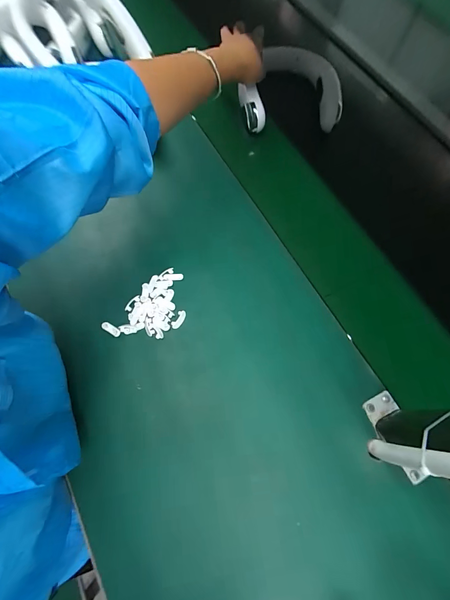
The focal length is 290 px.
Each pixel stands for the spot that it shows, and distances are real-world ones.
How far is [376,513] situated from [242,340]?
0.824 feet

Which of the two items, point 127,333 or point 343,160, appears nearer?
point 127,333

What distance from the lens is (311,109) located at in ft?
2.12

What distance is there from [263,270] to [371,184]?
780mm

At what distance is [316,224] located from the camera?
561 millimetres

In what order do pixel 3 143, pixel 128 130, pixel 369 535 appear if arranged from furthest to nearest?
pixel 369 535
pixel 128 130
pixel 3 143

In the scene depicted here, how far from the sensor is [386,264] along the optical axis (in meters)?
0.53

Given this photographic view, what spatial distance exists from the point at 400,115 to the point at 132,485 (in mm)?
1023

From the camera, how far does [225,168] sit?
1.645 feet

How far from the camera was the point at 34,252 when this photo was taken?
25.0cm

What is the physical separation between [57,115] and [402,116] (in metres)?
0.89

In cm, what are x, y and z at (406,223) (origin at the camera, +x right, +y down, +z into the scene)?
(64.1, -27.1, 102.2)

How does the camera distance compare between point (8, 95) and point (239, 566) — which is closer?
point (8, 95)

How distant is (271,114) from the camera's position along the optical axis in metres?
0.65

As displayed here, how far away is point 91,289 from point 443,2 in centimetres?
165.0

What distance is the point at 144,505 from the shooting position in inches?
13.67

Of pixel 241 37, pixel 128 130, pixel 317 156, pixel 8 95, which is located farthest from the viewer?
pixel 317 156

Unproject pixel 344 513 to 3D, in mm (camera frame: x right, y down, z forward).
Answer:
(140, 249, 337)

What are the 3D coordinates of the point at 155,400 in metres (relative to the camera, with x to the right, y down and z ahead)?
(-0.094, 0.136, 0.390)

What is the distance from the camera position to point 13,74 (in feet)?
0.76

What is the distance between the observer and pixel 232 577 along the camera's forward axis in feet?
1.01

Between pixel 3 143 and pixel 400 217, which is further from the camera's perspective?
pixel 400 217

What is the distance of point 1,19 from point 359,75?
2.432 ft
